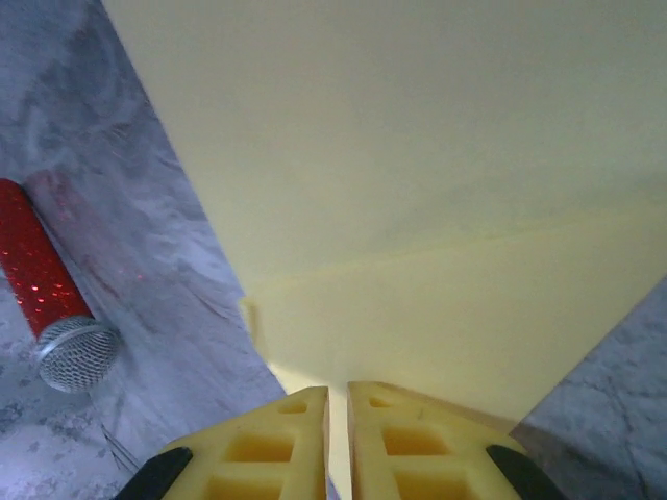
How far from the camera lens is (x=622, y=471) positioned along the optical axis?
0.065m

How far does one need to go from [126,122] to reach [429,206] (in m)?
0.137

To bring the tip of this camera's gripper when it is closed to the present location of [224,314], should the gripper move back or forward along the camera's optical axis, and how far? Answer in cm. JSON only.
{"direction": "forward", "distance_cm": 6.0}

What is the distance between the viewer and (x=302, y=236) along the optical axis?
0.340 feet

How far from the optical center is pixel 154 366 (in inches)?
10.08

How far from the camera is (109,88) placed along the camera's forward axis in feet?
0.524

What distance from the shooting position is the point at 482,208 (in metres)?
0.067

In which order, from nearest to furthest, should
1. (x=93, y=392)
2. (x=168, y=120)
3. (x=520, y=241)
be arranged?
(x=520, y=241), (x=168, y=120), (x=93, y=392)

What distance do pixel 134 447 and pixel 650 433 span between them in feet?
1.633

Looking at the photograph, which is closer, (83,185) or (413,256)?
(413,256)

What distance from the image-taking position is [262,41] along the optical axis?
0.297ft

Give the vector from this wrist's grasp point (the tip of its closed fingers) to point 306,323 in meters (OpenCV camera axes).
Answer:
(-0.009, -0.016, 0.018)

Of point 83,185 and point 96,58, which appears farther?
point 83,185

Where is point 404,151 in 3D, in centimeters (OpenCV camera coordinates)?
(1.3, -1.8, 7.4)

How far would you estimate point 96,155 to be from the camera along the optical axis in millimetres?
199

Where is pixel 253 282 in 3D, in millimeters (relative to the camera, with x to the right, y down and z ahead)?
(-26, 10, 129)

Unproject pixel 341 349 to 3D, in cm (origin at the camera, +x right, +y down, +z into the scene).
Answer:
(0.2, 2.5, 10.2)

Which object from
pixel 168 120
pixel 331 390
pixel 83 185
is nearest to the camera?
pixel 331 390

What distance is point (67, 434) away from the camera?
22.37 inches

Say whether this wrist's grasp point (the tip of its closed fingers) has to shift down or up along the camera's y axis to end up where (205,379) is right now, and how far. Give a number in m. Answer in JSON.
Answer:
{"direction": "down", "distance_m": 0.027}

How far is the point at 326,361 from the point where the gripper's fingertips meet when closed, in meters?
0.016

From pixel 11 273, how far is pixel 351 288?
336 millimetres

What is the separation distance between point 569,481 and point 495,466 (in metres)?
0.026

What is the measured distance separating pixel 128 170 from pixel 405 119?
0.145 metres

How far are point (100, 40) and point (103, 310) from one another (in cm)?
22.0

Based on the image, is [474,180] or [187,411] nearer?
[474,180]

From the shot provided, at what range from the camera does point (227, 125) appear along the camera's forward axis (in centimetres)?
11.1
